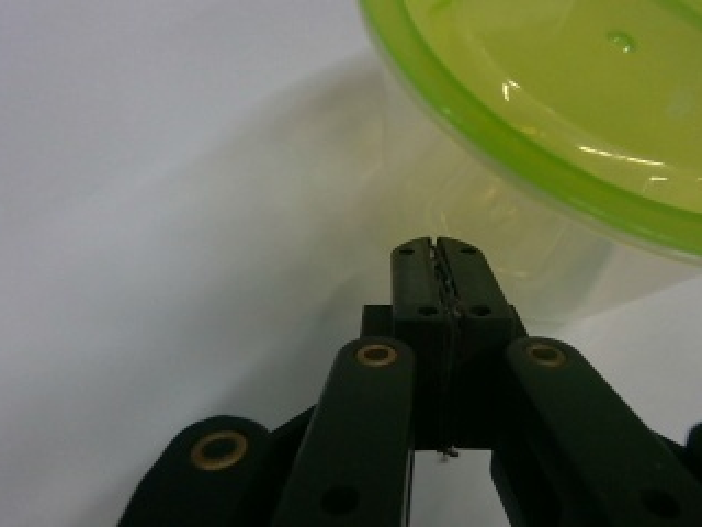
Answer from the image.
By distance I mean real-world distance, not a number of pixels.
<question>Distance of the spot at (x=84, y=328) relative to the spot at (x=18, y=119)?</question>
<answer>Somewhere around 2.8 inches.</answer>
<question>Distance of the spot at (x=242, y=135) relative to the spot at (x=154, y=220)?</question>
<answer>Somewhere around 1.5 inches.</answer>
<question>Distance of the spot at (x=439, y=374) relative to the spot at (x=352, y=238)?</question>
<answer>Somewhere around 2.7 inches.</answer>
<question>Could you estimate how far the spot at (x=439, y=374) is from the camera?</question>
<answer>Close to 3.0 inches.</answer>
